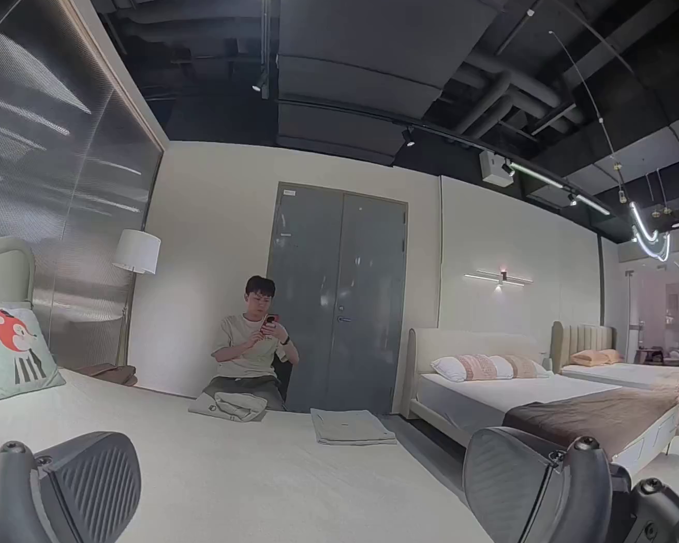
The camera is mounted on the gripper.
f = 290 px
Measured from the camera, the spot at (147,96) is two hundred eighty-seven centimetres away.
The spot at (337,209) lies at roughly three hundred nine centimetres from the camera.
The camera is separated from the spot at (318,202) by three hundred six centimetres.
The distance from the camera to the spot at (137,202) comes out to two hundred forty-two centimetres.
